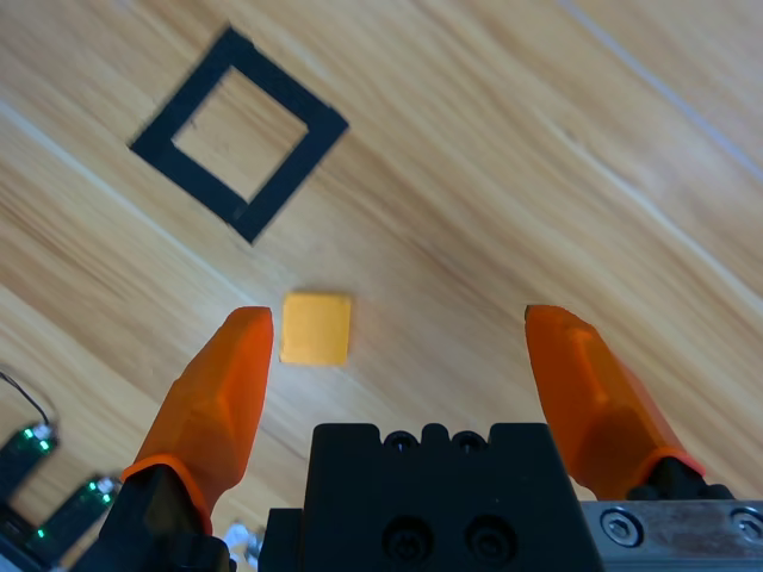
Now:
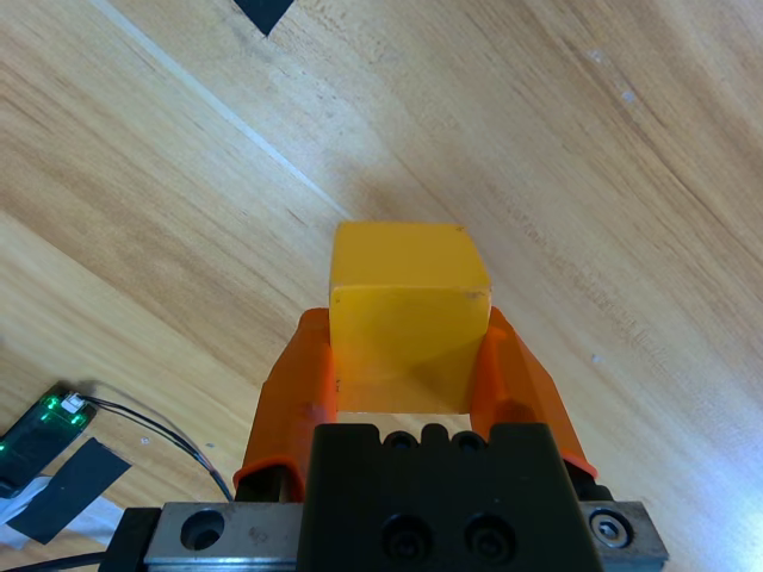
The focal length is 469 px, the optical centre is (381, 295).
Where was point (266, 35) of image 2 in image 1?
[253, 246]
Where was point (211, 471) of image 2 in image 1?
hidden
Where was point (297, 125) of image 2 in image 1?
[267, 288]
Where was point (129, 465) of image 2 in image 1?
hidden
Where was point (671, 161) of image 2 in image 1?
[480, 292]
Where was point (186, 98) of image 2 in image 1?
[206, 278]
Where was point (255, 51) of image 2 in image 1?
[246, 254]
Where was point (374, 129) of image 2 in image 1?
[311, 287]
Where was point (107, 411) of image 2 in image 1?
hidden
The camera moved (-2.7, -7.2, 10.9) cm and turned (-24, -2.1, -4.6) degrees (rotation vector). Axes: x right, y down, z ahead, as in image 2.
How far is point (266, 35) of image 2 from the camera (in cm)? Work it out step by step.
Same point in image 1: (253, 246)
Lens distortion: small
Without the rotation = (253, 246) rotated by (24, 2.1, 4.6) degrees = (267, 15)
Disparity in y = 15 - 35 = -20 px
Pixels from centre = 15 - 295 = -280 px
Depth = (focal length × move down - pixels from centre × move ahead) / disparity = (469 × (-7.2) - (-280) × 10.9) / (-20) = (-3376.8 - (-3052)) / (-20) = -324.8 / (-20) = 16.2 cm
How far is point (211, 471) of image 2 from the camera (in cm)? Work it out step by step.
Same point in image 1: hidden, so can't triangulate
Estimated depth ≈ 23.9 cm
